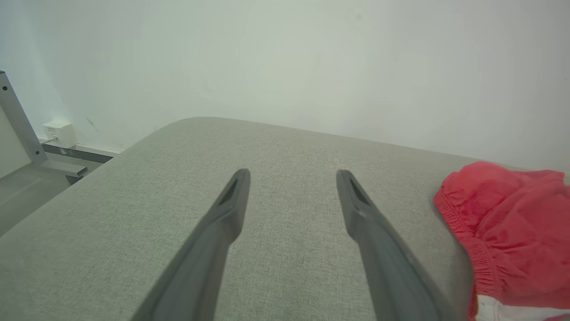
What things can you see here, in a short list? Grey surface, red fabric, white wall, small white box, metal frame, two gripper fingers
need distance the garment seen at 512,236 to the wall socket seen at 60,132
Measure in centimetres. 122.4
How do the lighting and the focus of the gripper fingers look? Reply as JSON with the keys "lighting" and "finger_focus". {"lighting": "even and soft", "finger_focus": "blurry"}
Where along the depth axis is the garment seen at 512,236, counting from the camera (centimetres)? 19.0
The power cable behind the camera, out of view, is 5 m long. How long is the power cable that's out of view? 5 m
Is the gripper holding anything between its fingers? No, nothing.
